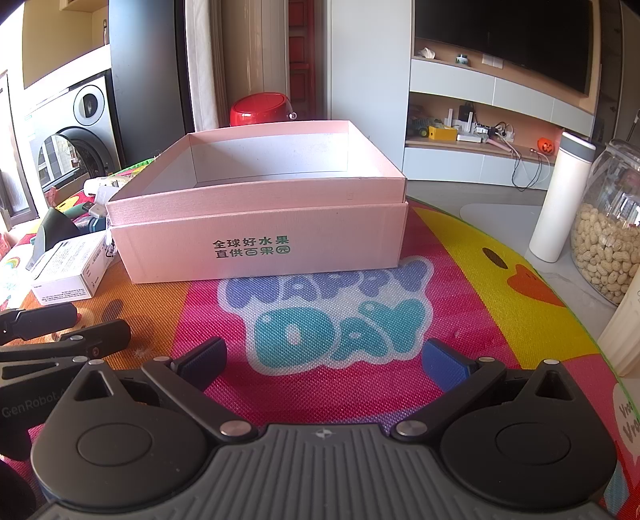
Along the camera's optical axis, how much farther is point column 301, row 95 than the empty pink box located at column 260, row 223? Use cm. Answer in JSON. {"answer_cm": 136.1}
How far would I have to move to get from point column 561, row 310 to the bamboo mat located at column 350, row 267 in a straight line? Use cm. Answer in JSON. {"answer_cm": null}
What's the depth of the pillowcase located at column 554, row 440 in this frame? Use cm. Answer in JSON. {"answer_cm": null}
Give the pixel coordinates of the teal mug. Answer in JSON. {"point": null}
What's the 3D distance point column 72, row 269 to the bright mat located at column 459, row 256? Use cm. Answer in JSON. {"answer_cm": 30.8}
